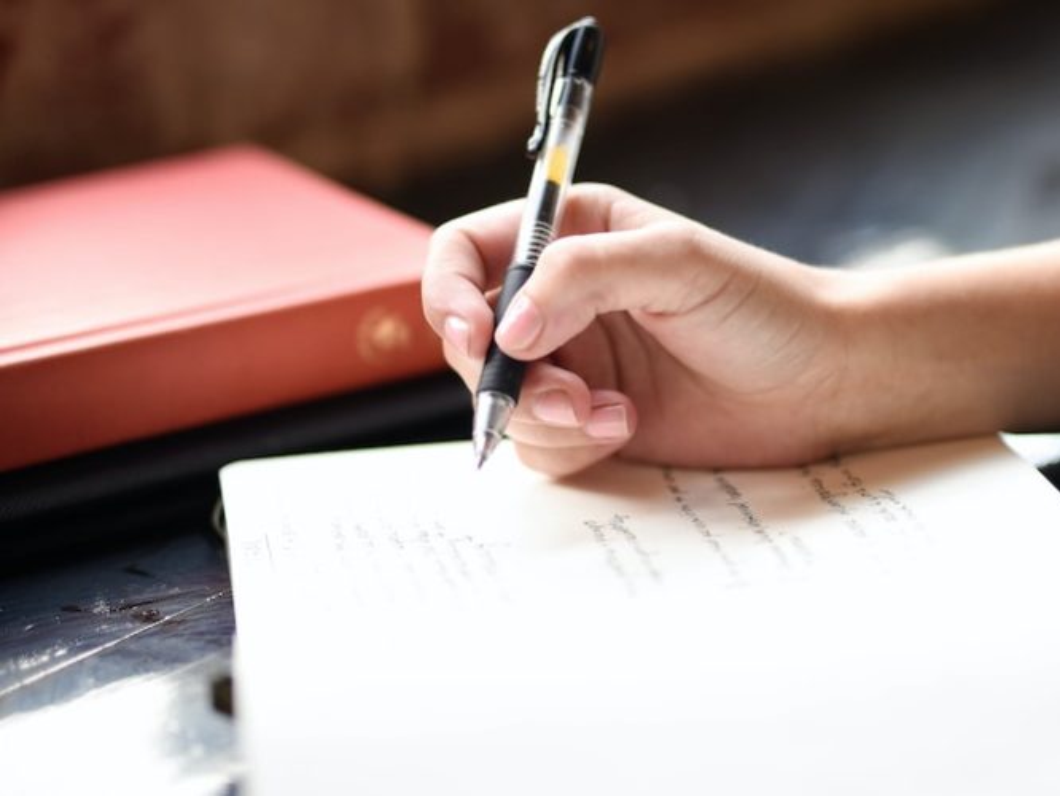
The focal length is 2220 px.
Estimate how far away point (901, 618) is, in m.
0.516
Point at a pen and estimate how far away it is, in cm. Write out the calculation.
Position in the image: (540, 207)
Edge pixels: (479, 465), (588, 16)
Span in the image = sqrt((588 - 479)**2 + (465 - 16)**2) = 462 px
Real span ~ 13.4 cm
Distance = focal length * real span / span in the image = 2220 * 13.4 / 462 = 64.4 cm
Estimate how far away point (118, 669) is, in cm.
56.3
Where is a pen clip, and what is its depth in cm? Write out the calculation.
Position in the image: (548, 81)
Edge pixels: (527, 156), (580, 19)
Span in the image = sqrt((580 - 527)**2 + (156 - 19)**2) = 147 px
Real span ~ 4.3 cm
Distance = focal length * real span / span in the image = 2220 * 4.3 / 147 = 64.9 cm
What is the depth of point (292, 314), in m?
0.664
